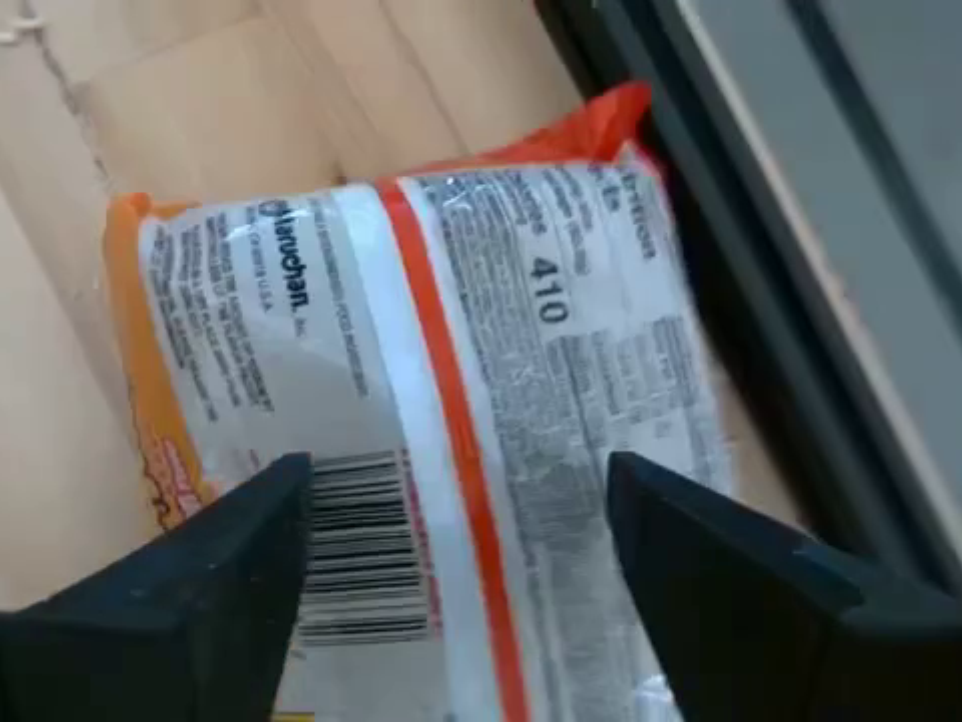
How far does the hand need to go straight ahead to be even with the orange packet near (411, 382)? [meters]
Roughly 0.011 m

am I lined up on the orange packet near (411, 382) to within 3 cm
Yes

